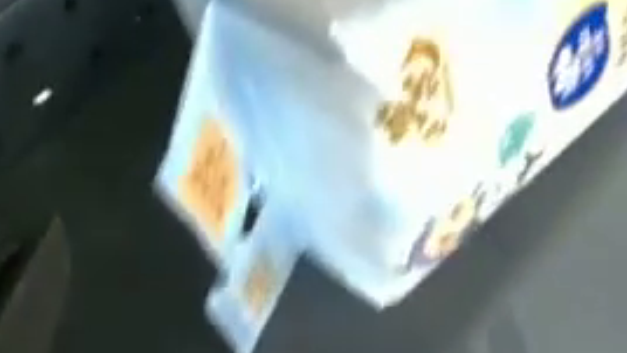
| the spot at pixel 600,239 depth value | 24.1 centimeters. |
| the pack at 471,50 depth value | 17.6 centimeters. |
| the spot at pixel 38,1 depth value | 27.2 centimeters. |
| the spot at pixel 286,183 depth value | 19.1 centimeters. |
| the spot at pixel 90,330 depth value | 25.9 centimeters. |
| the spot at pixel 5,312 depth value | 10.3 centimeters. |
